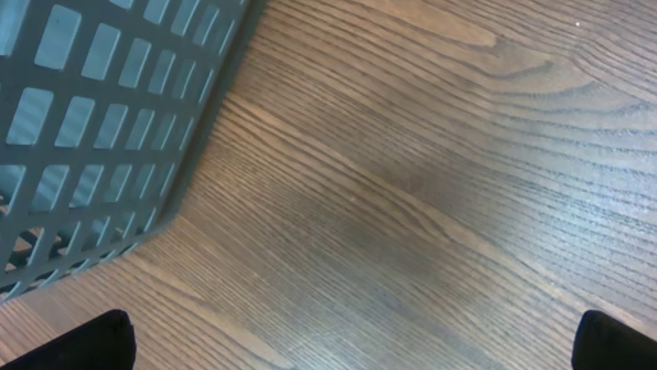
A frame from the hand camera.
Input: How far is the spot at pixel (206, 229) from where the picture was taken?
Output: 0.350 m.
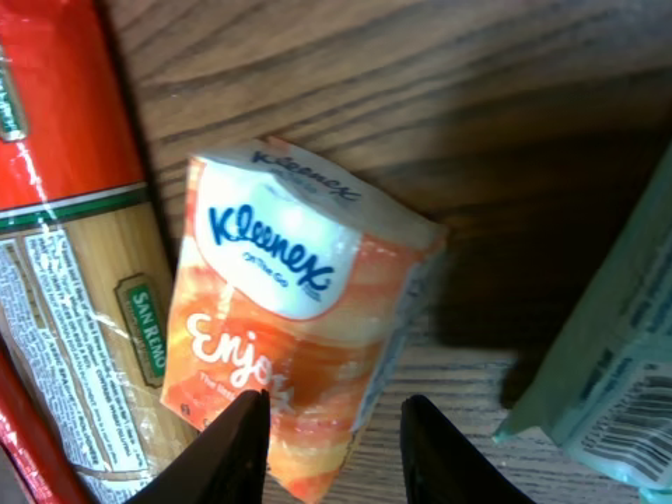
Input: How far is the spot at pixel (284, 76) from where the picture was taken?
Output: 0.106 m.
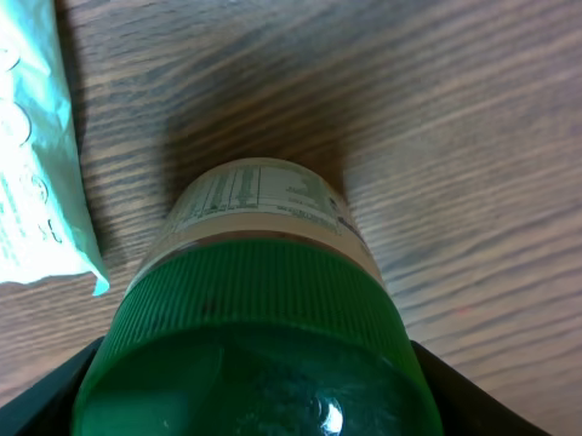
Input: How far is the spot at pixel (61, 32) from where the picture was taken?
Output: 0.112 m.
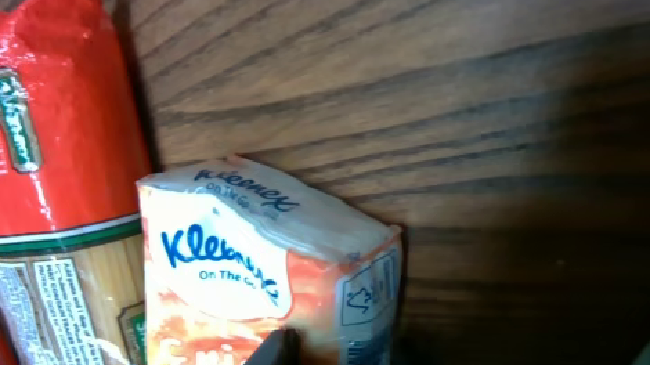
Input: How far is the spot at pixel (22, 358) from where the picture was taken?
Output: 0.138 m.
